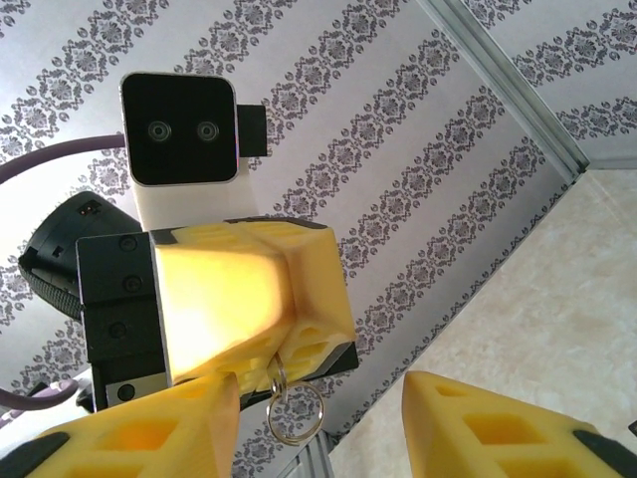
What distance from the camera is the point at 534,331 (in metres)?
0.551

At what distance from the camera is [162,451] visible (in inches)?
2.32

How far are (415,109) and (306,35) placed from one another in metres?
0.231

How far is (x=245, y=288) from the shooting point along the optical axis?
86 millimetres

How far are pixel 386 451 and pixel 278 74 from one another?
0.641 meters

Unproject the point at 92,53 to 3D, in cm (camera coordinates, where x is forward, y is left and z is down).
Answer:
(61.5, 36.0, -30.2)

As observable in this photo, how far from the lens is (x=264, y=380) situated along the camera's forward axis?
113mm

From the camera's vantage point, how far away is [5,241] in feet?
2.068

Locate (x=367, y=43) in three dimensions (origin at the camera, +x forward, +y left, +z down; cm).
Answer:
(67.8, -8.5, -34.8)

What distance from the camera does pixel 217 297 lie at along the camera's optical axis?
0.089m

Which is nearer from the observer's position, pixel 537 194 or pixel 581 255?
pixel 581 255

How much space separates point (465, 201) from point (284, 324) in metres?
0.741

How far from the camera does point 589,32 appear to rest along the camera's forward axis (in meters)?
0.540

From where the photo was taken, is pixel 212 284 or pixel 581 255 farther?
pixel 581 255

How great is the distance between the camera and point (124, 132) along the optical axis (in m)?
0.147

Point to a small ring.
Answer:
(295, 411)

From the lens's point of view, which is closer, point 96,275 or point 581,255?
point 96,275

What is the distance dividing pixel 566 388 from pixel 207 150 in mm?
498
